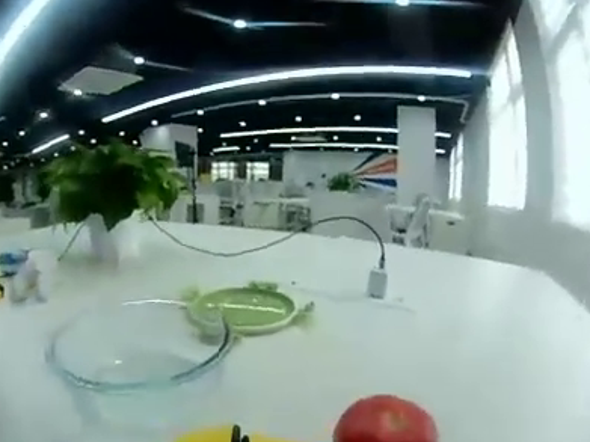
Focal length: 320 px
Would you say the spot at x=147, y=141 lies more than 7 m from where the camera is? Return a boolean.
false

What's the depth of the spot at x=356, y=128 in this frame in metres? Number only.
5.58

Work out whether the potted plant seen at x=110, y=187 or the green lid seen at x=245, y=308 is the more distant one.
potted plant

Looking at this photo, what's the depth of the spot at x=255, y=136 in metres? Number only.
5.72

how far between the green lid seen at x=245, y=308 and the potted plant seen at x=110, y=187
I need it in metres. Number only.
0.44

